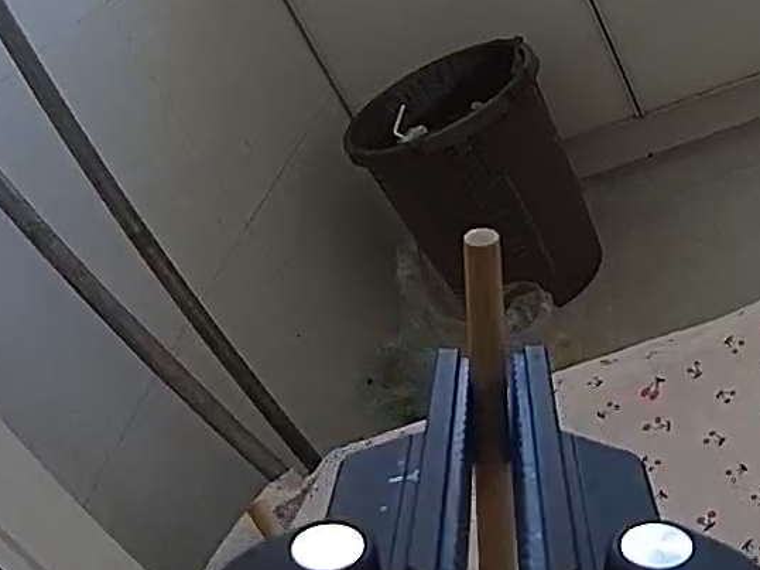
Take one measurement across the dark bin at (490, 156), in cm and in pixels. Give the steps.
Real span ~ 21.5 cm
Edges: (399, 214), (566, 158)
Span in the image = sqrt((566 - 399)**2 + (214 - 158)**2) = 176 px
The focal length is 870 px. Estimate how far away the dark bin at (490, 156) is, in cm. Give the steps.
Depth = focal length * real span / span in the image = 870 * 21.5 / 176 = 106.3 cm
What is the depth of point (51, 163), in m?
0.715
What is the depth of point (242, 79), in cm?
105.8
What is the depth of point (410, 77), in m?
1.184
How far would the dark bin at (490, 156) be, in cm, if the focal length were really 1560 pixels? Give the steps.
Depth = focal length * real span / span in the image = 1560 * 21.5 / 176 = 190.6 cm
